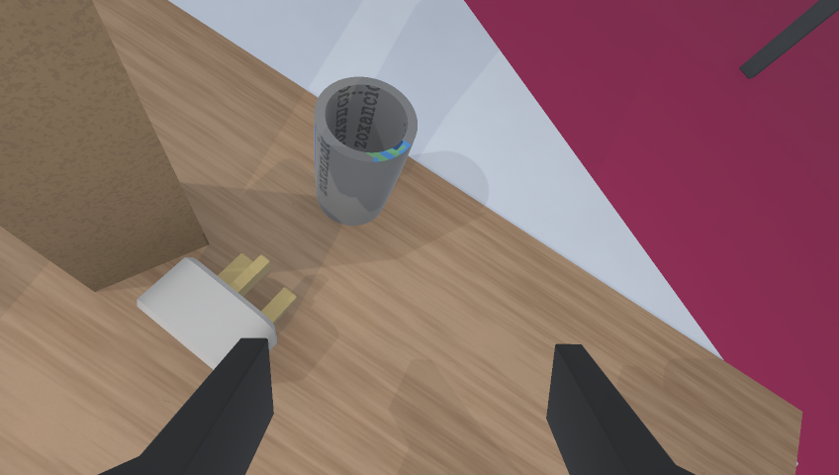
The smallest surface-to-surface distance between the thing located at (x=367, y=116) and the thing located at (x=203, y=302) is 37mm.
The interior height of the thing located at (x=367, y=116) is 53mm.
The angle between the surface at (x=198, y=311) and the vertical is 90°.
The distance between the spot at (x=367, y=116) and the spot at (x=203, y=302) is 93mm.
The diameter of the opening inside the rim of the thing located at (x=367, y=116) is 30mm.
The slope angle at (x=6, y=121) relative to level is 90°.
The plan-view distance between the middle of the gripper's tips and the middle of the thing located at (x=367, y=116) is 92mm.
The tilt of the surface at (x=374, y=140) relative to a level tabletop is 87°.
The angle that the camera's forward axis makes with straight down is 27°.
